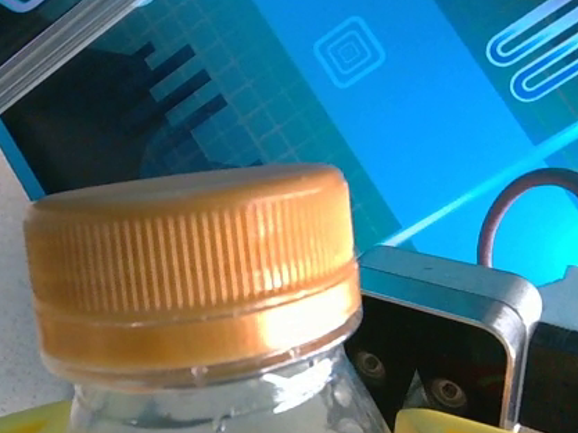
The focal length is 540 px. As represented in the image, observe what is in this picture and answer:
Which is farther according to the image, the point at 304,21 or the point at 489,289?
the point at 304,21

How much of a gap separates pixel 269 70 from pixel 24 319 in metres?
0.45

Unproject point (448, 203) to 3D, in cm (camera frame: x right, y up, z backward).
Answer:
(20.6, 1.7, -72.6)

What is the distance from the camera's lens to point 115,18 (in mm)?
769

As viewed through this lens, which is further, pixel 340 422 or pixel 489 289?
pixel 489 289

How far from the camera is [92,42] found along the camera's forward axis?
779 millimetres

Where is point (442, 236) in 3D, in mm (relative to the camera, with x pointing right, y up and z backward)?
(200, -27, -730)

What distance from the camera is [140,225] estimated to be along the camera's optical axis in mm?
60

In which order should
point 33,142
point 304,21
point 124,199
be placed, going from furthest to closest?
point 33,142 > point 304,21 > point 124,199

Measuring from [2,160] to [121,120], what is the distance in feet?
0.58

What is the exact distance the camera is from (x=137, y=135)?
77.4cm

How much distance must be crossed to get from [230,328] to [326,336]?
0.01 m

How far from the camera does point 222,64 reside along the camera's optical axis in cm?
75.7

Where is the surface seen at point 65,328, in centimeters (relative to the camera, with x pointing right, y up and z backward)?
(-2.8, -1.4, -6.4)

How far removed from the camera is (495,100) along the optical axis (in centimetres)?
72.0

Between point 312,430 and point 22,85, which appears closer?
point 312,430

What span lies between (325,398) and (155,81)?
75.9 centimetres

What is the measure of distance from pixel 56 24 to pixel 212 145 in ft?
0.94

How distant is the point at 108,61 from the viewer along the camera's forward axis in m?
0.78

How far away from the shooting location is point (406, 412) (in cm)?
9.0

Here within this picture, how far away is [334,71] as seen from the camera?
2.424 feet

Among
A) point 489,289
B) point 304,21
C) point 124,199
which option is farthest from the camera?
point 304,21
